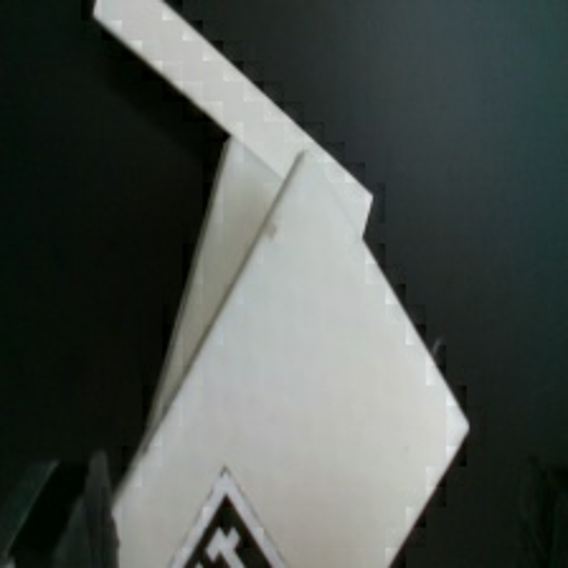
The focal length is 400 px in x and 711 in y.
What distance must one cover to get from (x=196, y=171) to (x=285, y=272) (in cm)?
17.4

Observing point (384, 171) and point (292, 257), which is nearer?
point (292, 257)

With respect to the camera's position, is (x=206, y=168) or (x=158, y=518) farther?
(x=206, y=168)

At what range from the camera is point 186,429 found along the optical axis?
98 millimetres

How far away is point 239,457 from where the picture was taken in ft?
0.327

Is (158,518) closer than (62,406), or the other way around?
(158,518)

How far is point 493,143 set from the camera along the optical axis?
0.288m

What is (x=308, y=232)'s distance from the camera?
0.316ft

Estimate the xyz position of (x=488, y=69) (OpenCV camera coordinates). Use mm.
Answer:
(140, -83, 282)

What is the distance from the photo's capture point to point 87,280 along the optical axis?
0.826 ft

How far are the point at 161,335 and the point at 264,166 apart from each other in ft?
0.524

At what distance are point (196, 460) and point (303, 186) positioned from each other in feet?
0.150

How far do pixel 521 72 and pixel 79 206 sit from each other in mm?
302

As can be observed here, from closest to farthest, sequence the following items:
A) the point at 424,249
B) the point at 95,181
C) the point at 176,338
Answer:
the point at 176,338 < the point at 95,181 < the point at 424,249

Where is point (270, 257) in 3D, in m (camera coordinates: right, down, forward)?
(-0.004, -0.003, 0.096)

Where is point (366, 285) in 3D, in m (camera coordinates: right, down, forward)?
(0.019, 0.001, 0.099)

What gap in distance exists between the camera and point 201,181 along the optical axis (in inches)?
10.13

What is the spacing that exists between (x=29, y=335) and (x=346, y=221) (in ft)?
0.766

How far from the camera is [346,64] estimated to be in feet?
0.871

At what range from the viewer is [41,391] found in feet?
0.833

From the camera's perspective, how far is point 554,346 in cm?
31.3

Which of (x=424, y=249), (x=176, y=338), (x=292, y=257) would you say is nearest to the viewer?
(x=292, y=257)

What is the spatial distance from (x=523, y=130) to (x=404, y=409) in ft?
0.814
